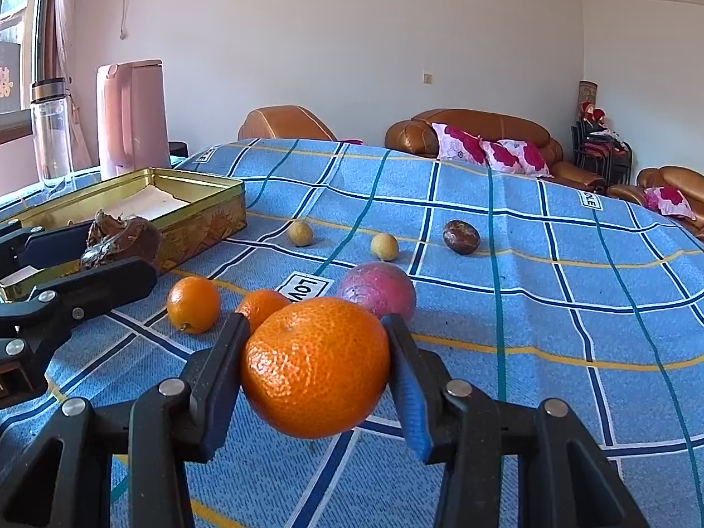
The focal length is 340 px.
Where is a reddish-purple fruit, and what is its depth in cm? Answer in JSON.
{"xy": [378, 287], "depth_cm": 19.9}
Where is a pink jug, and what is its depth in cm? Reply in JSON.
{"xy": [133, 117], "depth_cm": 48.1}
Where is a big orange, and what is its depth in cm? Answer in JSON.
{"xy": [317, 368], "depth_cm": 8.4}
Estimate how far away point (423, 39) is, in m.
2.542
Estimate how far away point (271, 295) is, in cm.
19.2
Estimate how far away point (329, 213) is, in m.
0.410
